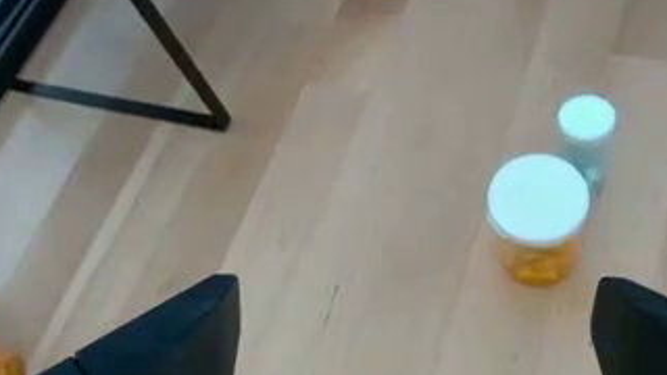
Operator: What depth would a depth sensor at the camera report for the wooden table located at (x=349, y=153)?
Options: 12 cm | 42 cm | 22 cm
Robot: 42 cm
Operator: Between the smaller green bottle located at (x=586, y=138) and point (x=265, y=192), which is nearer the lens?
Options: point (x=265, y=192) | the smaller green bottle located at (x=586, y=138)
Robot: the smaller green bottle located at (x=586, y=138)
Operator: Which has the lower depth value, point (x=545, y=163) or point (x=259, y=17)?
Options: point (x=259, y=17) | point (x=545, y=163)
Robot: point (x=545, y=163)
